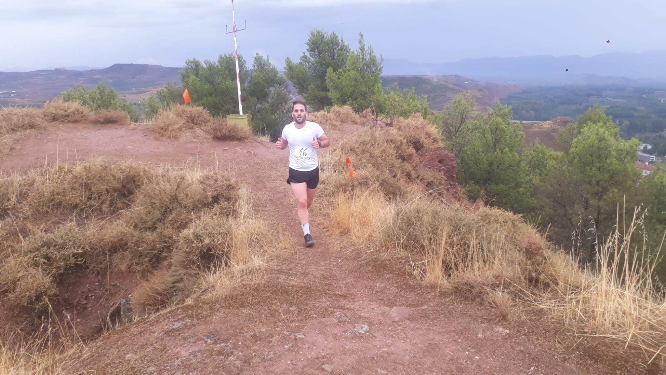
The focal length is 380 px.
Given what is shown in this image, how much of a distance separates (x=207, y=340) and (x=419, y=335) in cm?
146

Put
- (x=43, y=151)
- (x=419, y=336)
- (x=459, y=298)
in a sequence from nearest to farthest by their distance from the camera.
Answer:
(x=419, y=336), (x=459, y=298), (x=43, y=151)

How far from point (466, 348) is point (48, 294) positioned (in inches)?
165

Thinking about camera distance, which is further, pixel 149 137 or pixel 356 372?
pixel 149 137

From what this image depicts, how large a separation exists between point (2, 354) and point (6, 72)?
4704 cm

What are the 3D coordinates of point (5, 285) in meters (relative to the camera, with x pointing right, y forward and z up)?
(-3.39, 3.89, -1.02)

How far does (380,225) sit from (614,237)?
2352mm

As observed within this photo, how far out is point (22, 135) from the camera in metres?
7.89

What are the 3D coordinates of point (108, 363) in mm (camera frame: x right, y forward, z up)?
(-1398, 2344, -1094)

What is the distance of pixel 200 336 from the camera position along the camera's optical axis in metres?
2.60

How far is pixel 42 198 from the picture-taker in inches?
213

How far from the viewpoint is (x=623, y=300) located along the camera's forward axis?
2.71 metres

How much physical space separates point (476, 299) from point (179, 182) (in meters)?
4.46

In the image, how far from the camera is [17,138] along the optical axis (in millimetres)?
7738

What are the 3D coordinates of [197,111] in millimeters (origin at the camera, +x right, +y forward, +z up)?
(-3692, 10219, 2065)

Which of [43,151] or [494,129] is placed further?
[494,129]

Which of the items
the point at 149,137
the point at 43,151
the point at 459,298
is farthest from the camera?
the point at 149,137

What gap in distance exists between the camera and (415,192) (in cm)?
753

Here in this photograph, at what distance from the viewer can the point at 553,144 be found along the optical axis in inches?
1880

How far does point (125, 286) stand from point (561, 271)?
4591 mm

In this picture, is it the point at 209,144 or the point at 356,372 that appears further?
the point at 209,144

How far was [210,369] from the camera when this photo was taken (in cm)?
221

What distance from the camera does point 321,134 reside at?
14.9ft
